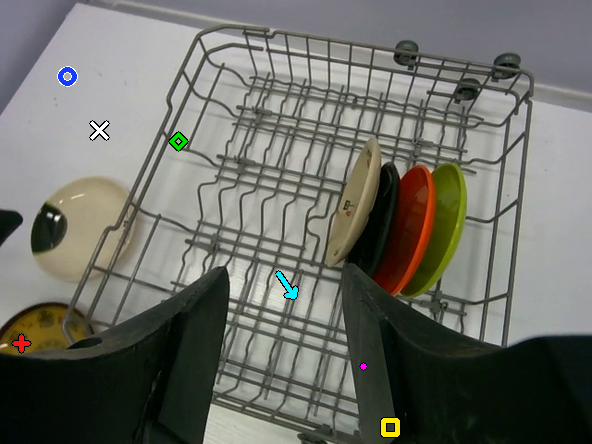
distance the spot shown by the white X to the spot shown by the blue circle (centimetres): 13.6
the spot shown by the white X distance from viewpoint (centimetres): 56.4
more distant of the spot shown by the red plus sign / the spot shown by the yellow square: spot shown by the red plus sign
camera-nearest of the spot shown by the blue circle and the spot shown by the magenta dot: spot shown by the magenta dot
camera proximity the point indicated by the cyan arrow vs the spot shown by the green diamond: point indicated by the cyan arrow
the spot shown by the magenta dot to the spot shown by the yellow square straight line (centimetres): 2.5
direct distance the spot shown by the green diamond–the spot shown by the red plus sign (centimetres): 33.7
